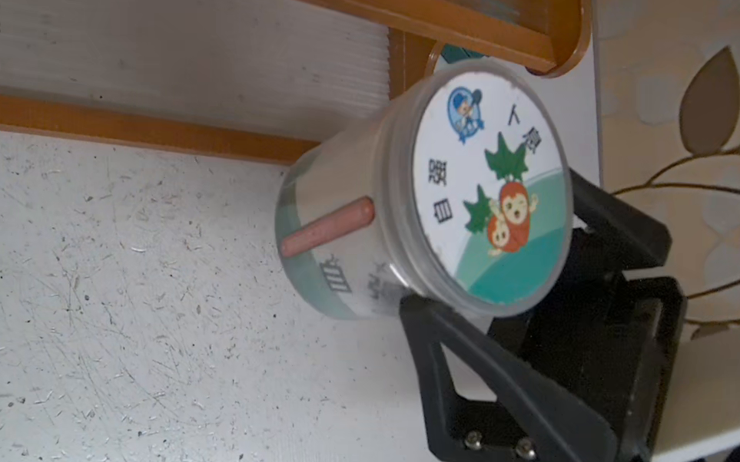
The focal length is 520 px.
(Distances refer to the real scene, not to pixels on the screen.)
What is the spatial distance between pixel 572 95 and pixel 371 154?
0.581m

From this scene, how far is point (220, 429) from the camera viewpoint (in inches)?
14.80

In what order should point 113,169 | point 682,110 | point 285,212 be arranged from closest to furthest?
point 285,212 < point 113,169 < point 682,110

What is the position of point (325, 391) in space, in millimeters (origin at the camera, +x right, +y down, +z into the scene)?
(-39, 131, 444)

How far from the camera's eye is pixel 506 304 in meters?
0.198

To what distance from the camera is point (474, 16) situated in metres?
0.355

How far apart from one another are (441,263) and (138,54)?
0.300 meters

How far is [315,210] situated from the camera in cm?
21.4

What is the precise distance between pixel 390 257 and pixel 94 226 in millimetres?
245

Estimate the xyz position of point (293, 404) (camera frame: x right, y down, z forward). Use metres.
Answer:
(-0.064, 0.137, 0.421)

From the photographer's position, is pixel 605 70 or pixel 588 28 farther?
pixel 605 70

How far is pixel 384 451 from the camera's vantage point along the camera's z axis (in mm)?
478

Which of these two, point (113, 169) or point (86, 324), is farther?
point (113, 169)

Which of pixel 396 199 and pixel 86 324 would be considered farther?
pixel 86 324

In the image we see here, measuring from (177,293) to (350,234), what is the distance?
8.64 inches

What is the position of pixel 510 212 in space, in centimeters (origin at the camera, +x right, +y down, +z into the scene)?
(4.6, -0.4, 20.3)

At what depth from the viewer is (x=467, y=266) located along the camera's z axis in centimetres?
18.7

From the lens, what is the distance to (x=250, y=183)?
41.8cm

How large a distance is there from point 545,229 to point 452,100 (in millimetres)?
59

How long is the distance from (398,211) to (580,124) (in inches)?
23.39

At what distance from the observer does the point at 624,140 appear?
81.5cm

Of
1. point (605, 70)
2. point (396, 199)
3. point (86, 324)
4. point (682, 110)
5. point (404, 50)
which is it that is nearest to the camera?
point (396, 199)

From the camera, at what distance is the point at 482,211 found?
0.637 feet
